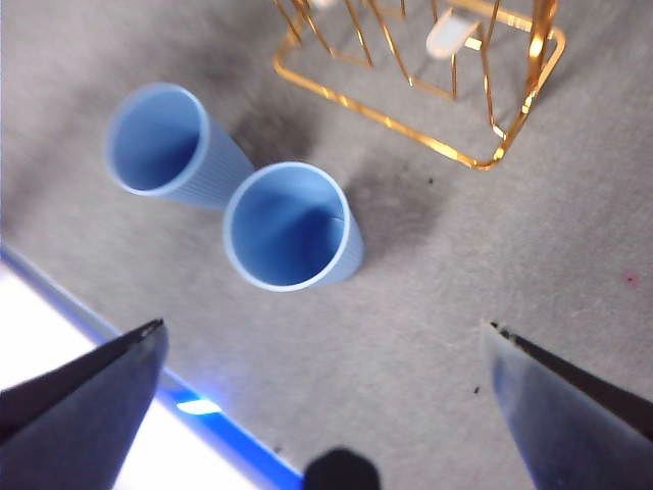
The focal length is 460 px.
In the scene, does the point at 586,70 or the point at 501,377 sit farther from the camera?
the point at 586,70

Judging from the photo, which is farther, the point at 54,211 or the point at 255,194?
the point at 54,211

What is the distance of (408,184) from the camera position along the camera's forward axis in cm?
37.5

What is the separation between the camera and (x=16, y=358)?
45.3 cm

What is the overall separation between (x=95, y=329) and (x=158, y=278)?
83mm

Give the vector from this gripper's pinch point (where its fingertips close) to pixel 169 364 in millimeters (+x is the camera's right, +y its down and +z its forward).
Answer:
(-35, 0, -35)

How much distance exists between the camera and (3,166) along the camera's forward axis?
0.497 meters

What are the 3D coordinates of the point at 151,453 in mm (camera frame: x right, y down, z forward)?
(-34, 39, 86)

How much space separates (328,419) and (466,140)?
0.810 ft

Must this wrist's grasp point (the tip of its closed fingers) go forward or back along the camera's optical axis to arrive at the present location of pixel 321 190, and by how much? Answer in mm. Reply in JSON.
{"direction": "forward", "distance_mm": 193}

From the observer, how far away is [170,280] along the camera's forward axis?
1.381ft

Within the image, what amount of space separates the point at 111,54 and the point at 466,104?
36.7 cm

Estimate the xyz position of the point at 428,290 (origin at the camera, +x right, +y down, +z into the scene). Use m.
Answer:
(0.073, 0.037, 0.358)

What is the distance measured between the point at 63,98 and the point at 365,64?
0.326m

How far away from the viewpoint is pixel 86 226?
45.5 centimetres

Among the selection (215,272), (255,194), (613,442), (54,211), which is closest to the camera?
(613,442)

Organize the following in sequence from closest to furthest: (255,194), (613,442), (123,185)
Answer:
(613,442), (255,194), (123,185)

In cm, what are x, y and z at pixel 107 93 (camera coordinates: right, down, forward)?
(-23.3, -15.4, 47.5)

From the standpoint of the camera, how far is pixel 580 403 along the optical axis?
0.076 metres

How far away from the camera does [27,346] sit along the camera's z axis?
45.3cm

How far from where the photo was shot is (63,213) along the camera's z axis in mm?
464

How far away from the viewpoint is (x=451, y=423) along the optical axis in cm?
33.7

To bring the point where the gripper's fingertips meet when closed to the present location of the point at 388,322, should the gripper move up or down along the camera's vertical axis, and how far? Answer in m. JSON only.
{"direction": "down", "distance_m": 0.036}

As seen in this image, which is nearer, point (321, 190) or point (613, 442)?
point (613, 442)

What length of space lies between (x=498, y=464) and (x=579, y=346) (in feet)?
0.882

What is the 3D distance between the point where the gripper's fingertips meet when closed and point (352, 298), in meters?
0.241

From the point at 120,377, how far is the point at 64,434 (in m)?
0.026
